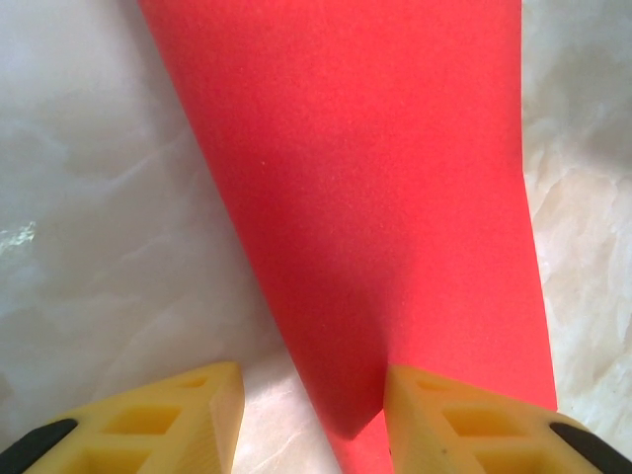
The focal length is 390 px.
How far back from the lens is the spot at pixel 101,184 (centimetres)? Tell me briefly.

The camera sees the spot at pixel 101,184 at a depth of 7.4 centimetres.

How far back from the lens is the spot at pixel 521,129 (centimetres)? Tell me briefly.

The camera sees the spot at pixel 521,129 at a depth of 11.5 centimetres.

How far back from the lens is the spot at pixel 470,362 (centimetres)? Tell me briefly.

The camera sees the spot at pixel 470,362 at a depth of 12.5 centimetres.

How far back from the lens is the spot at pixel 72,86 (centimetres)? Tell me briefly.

The camera sees the spot at pixel 72,86 at a depth of 6.9 centimetres.

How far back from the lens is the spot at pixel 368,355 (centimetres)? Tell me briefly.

The camera sees the spot at pixel 368,355 at a depth of 10.6 centimetres.

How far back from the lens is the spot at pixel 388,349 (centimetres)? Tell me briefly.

The camera sees the spot at pixel 388,349 at a depth of 10.8 centimetres.

